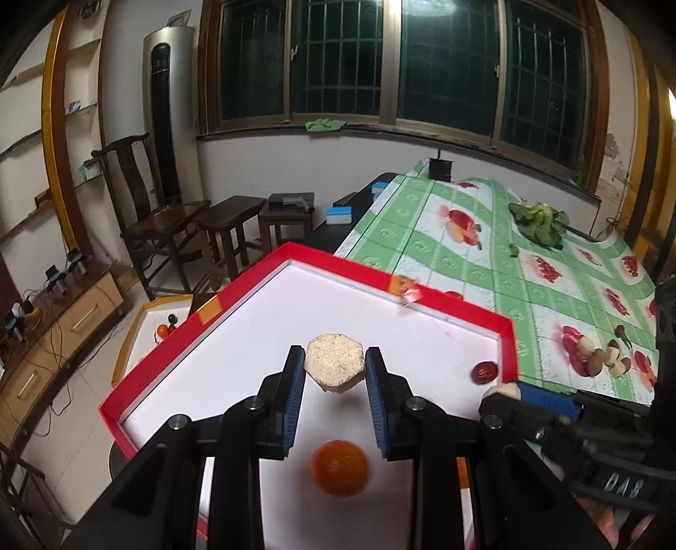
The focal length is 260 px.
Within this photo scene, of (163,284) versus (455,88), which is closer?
(455,88)

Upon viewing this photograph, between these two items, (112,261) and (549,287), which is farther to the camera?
(112,261)

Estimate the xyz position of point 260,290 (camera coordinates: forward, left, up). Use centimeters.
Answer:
(26.7, 7.9, -0.5)

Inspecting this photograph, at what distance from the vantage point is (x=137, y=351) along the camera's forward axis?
1.672 feet

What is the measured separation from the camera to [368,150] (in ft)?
4.192

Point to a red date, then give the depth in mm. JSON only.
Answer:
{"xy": [485, 372], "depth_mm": 183}

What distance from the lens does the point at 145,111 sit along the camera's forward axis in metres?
1.014

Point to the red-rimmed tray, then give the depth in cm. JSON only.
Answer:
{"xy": [406, 305], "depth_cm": 26.2}

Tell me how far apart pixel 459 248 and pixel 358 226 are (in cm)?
16.1

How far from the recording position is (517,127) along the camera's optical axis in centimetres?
105.2

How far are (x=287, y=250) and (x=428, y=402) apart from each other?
24.6cm

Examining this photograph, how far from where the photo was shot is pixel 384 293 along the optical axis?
0.268 metres

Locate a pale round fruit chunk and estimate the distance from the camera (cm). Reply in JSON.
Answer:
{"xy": [335, 367], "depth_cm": 11.8}

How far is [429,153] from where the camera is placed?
118.0 cm

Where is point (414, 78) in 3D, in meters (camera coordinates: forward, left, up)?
(1.095, -0.452, 1.188)

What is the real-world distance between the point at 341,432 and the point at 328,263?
0.179 m

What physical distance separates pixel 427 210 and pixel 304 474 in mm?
410

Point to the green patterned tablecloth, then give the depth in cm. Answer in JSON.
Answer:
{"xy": [486, 262], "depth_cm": 36.4}

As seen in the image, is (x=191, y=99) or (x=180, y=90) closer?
(x=180, y=90)

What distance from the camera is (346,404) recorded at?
0.568ft

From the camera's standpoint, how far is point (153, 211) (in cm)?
125.9
